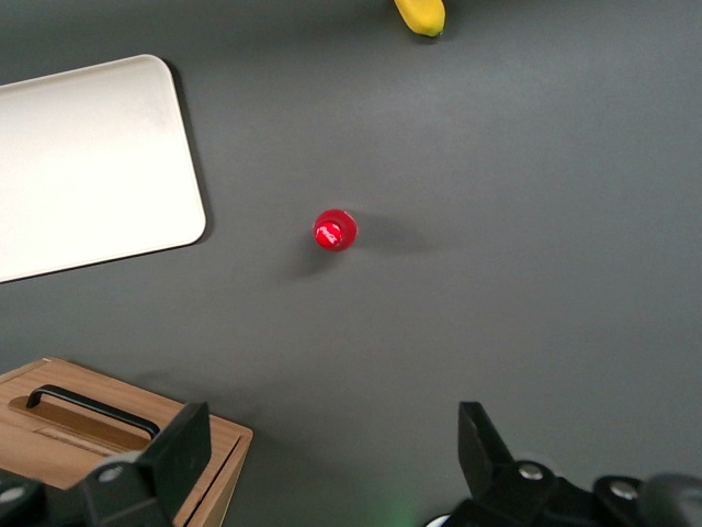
Of point x=206, y=60 and point x=524, y=489, which sits deeper in the scene? -> My answer is point x=206, y=60.
Tell me how far into the scene point x=519, y=337 sits, measured from the camera. Roughly is fine. -> It's roughly 636 millimetres from the lens.
I need the actual distance from point x=396, y=113 to point x=519, y=337, not the on-screen one. Roughly is fine. -> My estimate is 378 millimetres.
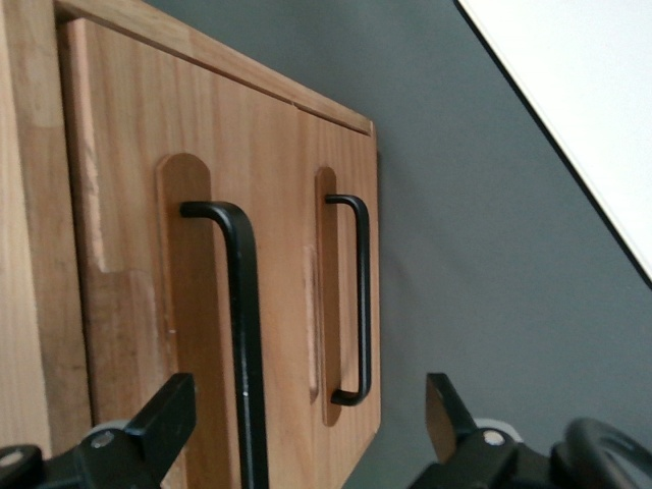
Of point x=419, y=400 and point x=256, y=128, which sits deeper in the scene? -> My answer is point x=419, y=400.
Tell me how far into the scene point x=623, y=25 sits, measured from the camera. Roughly is fine. -> It's roughly 312 millimetres from the lens.
I need the actual distance from point x=256, y=128 to point x=419, y=400, not the on-screen one. Roughly is fine. -> My estimate is 343 millimetres.
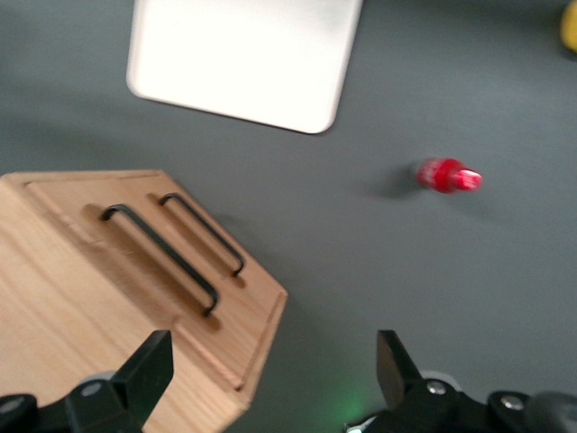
Of point x=494, y=362 and point x=201, y=292, which sits deeper in the scene? -> My answer is point x=494, y=362.
Tell me how far into the scene point x=306, y=308 sits, measured from the camera. Roughly is fine. -> It's roughly 681 millimetres from the lens.
I need the actual distance from point x=561, y=194 to point x=218, y=73, not the on-screen one. Roughly is fine. -> My estimate is 636 millimetres.
